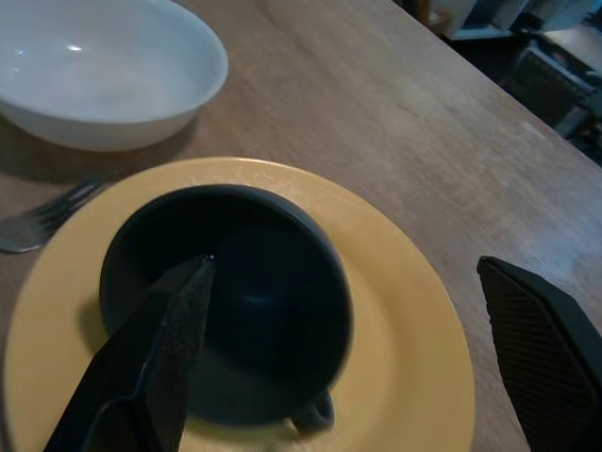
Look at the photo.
From the lens, the spot at pixel 337,129 is about 33cm away.
Between the spot at pixel 448,385 and the spot at pixel 360,181, the one lying at greater depth is the spot at pixel 360,181.
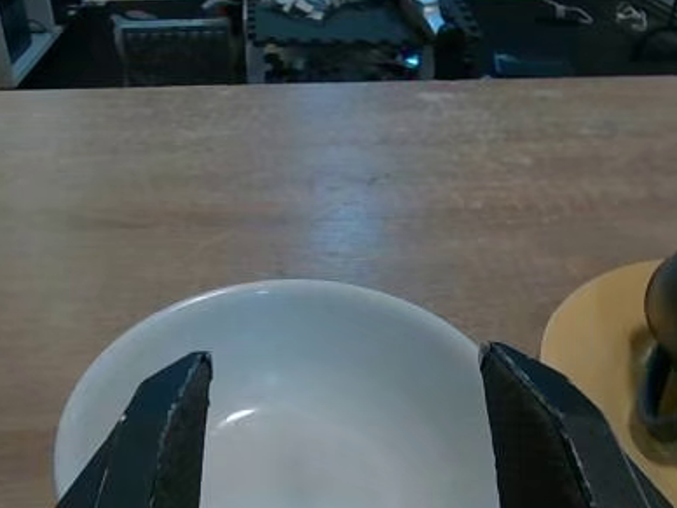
From the lens, the spot at pixel 376,25 is about 162cm away.
Between the spot at pixel 88,503 and the spot at pixel 283,491, the one lying at greater depth is the spot at pixel 283,491.
